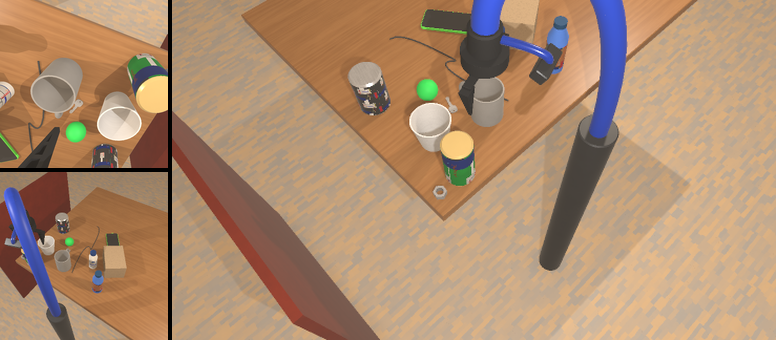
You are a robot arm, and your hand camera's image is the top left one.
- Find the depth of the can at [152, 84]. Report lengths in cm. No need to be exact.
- 21cm.
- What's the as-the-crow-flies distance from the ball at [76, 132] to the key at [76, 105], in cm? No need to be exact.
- 6cm.
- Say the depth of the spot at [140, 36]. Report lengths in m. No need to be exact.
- 1.15m.
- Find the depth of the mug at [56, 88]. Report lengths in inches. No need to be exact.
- 14in.
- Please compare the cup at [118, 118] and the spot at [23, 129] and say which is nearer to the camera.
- The cup at [118, 118].
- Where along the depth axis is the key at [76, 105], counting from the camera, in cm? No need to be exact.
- 39cm.
